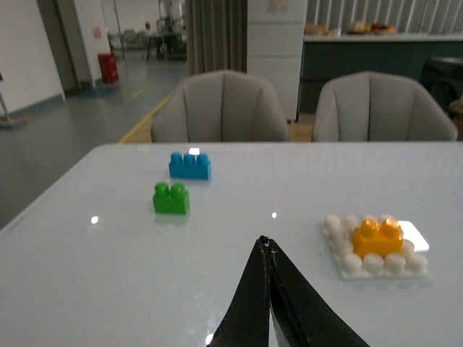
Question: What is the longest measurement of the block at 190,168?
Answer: Approximately 97 millimetres

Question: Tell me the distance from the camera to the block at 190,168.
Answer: Approximately 678 millimetres

